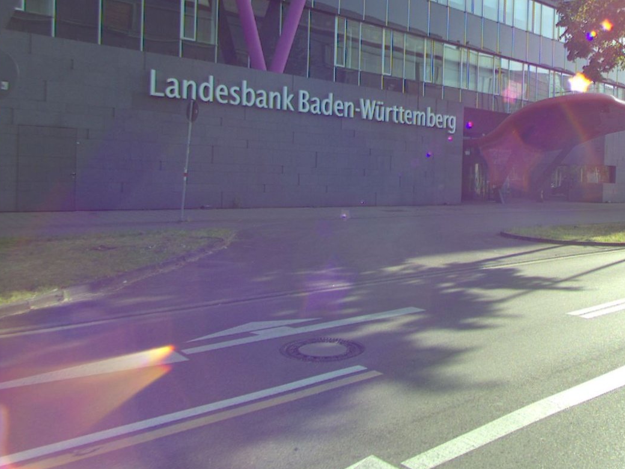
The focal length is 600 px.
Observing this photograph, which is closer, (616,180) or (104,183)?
(104,183)

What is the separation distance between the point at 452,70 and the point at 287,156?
1168 centimetres

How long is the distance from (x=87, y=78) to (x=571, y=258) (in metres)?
14.6

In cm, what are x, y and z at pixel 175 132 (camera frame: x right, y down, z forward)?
(-450, -326, 2015)

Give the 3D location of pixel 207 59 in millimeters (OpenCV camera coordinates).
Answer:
(-3557, -5732, 20463)

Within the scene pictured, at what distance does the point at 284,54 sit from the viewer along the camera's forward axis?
22.3 metres

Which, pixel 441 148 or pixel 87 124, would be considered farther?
pixel 441 148

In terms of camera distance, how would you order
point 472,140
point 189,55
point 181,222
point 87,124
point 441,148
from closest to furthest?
1. point 181,222
2. point 87,124
3. point 189,55
4. point 441,148
5. point 472,140

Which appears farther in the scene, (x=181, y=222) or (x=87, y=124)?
(x=87, y=124)

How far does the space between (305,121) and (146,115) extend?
6102mm

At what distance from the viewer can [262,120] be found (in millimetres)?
21906

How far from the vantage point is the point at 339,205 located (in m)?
24.1

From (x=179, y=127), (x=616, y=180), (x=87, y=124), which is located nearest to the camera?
(x=87, y=124)

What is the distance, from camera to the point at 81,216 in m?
17.1

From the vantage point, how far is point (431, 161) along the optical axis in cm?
2721

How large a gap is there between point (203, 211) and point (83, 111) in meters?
4.55

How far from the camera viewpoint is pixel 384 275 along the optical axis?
30.7 feet

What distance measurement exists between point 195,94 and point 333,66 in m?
7.16

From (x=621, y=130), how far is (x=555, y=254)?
30650 mm

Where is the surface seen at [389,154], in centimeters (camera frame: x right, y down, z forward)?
(334, -333, 2559)

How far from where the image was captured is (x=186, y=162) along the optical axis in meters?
20.5

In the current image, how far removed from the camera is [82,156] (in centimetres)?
1857

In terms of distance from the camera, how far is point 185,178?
16.8 meters
